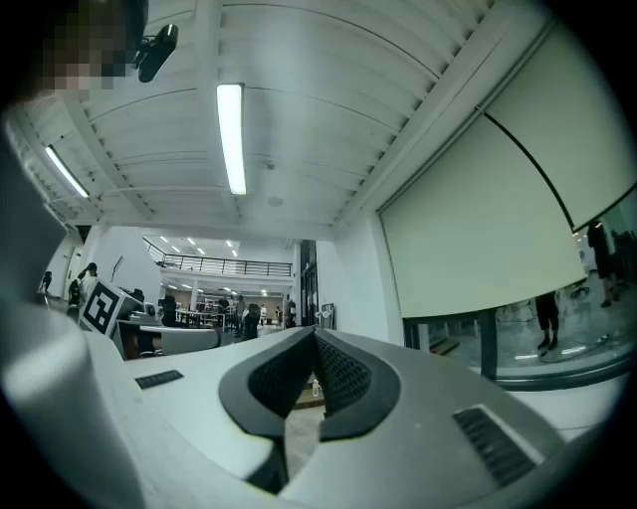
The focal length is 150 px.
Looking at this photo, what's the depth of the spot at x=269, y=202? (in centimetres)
roughly 159.4 cm
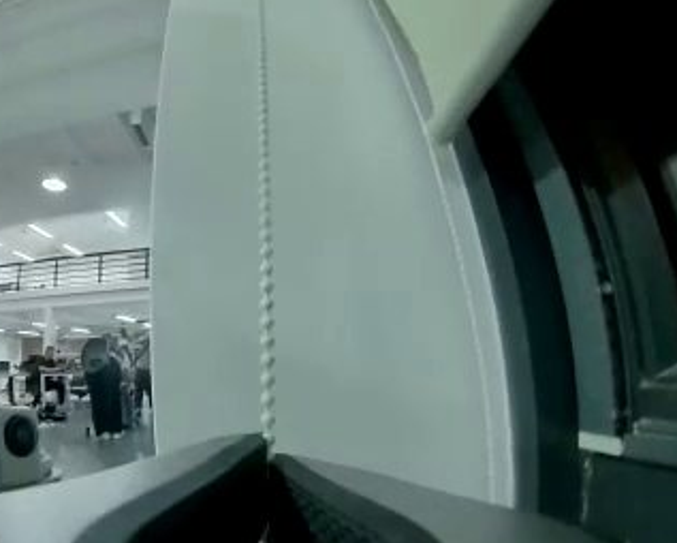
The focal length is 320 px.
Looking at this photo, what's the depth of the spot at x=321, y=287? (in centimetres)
roughly 22.0 cm
